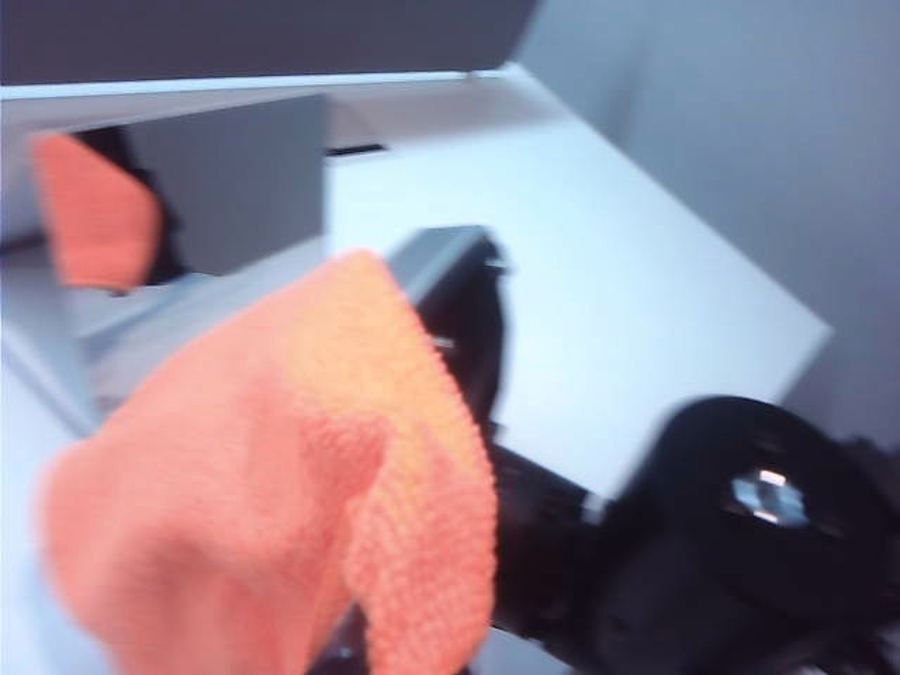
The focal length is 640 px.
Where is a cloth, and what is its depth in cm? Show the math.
Position in the image: (101, 214)
Opposite edges: (45, 218), (156, 201)
Span in the image = √((156 − 45)² + (218 − 201)²) = 112 px
Actual span ≈ 5.9 cm
Distance from the camera = focal length × actual span / span in the image = 640 × 5.9 / 112 = 33.7 cm
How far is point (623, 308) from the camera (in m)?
0.842
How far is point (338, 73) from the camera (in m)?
0.886
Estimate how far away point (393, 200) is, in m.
0.786
